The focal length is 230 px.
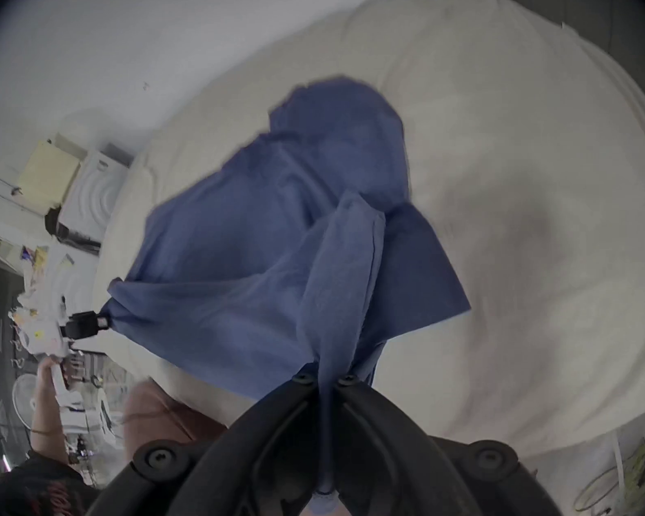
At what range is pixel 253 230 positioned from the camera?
0.28m

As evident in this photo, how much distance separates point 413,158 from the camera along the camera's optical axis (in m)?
0.22

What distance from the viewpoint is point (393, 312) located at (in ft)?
0.57

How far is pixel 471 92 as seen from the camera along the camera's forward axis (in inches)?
8.02

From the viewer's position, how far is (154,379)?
0.35 m

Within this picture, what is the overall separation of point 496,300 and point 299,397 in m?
0.18

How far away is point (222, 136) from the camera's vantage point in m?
0.45

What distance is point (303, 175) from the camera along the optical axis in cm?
25.4

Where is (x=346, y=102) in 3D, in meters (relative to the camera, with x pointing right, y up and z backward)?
(0.033, 0.212, -0.269)

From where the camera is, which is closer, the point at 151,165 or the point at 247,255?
the point at 247,255

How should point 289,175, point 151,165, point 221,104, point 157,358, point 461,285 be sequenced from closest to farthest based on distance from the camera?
point 461,285
point 289,175
point 157,358
point 221,104
point 151,165

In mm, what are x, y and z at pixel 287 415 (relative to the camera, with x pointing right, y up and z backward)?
(-12, -52, -65)

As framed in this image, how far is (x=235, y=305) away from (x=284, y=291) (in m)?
0.07

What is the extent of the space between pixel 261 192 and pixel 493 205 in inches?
10.55

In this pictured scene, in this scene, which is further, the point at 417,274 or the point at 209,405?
the point at 209,405

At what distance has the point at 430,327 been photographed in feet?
0.58

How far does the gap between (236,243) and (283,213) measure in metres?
0.08

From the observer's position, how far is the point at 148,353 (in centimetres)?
37.8

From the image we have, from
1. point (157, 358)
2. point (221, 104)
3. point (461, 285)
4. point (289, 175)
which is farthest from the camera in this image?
point (221, 104)

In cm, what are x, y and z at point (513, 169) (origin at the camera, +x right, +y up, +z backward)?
(18.8, 8.9, -16.7)

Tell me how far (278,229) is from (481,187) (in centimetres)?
21.9

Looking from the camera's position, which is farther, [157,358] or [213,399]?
[157,358]

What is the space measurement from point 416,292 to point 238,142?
1.363 ft
